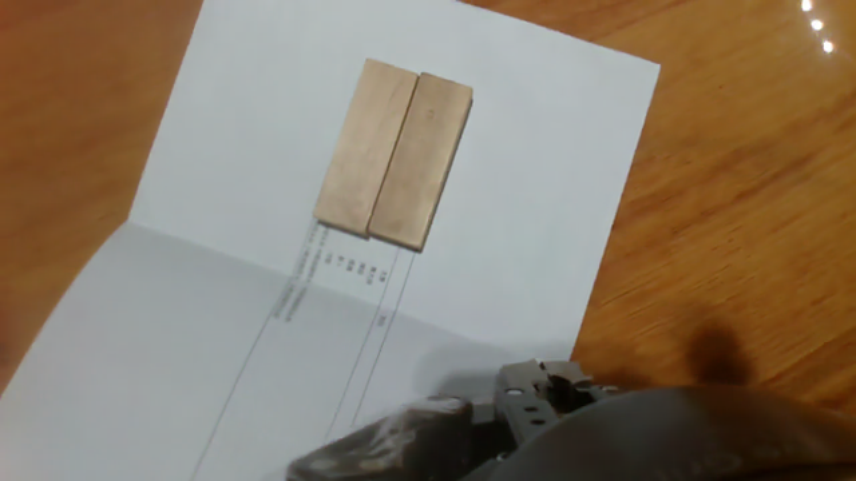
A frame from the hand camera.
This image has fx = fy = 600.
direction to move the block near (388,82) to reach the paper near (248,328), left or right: left
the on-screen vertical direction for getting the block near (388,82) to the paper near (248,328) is down
